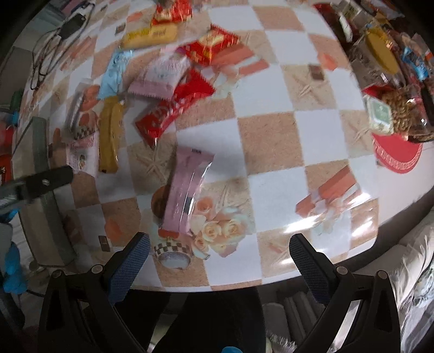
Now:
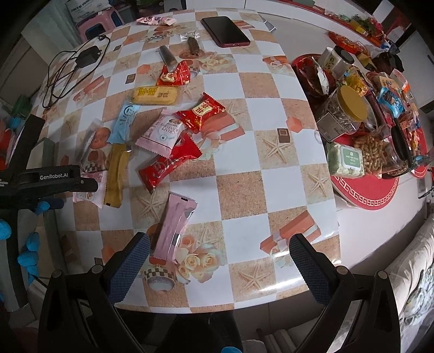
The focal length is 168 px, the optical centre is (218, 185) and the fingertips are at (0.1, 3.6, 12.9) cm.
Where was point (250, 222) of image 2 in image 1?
[283, 177]
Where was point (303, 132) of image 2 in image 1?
[338, 71]
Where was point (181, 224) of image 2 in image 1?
[195, 185]
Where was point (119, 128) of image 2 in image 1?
[109, 79]
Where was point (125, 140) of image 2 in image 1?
[117, 91]
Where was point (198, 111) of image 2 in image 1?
[206, 41]
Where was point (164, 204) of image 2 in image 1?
[171, 161]
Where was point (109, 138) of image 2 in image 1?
[99, 94]
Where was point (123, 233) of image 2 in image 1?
[125, 203]
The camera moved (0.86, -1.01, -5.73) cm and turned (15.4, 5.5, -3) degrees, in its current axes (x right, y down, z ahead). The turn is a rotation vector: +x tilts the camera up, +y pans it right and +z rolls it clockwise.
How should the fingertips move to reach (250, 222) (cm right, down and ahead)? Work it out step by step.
Match in image 1: (283, 177)
Lens distortion: too large to triangulate
Estimated depth ≈ 23.4 cm
Right of the camera ≈ 4.6 cm
Down from the camera ≈ 5.3 cm
From the fingertips = (right, down, depth) - fingertips = (4.6, 5.3, 23.4) - (0.1, 3.6, 12.9) = (4.5, 1.7, 10.5) cm
Is that point where the fingertips would close? no
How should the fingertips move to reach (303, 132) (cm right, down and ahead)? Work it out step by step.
Match in image 1: (338, 71)
Lens distortion: too large to triangulate
Estimated depth ≈ 25.5 cm
Right of the camera ≈ 15.0 cm
Down from the camera ≈ -9.3 cm
From the fingertips = (right, down, depth) - fingertips = (15.0, -9.3, 25.5) - (0.1, 3.6, 12.9) = (14.9, -12.9, 12.6) cm
Is that point where the fingertips would close? no
